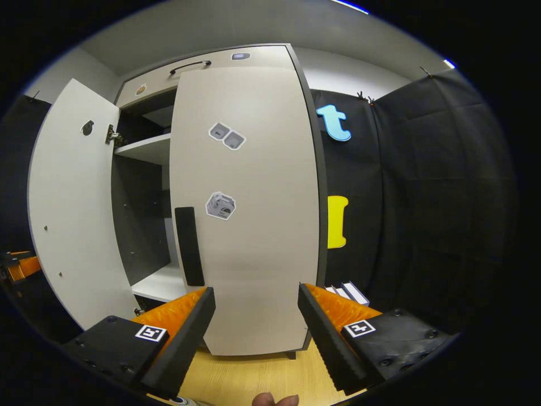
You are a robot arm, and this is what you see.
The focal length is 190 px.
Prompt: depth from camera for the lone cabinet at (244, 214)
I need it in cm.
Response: 27.1cm

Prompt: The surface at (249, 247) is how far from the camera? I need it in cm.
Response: 27.4cm

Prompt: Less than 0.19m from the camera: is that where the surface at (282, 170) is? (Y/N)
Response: N

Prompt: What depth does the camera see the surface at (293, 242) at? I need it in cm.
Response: 28.9cm

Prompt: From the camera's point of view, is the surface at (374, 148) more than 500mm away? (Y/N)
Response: Y

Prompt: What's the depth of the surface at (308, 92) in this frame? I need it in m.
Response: 0.307m

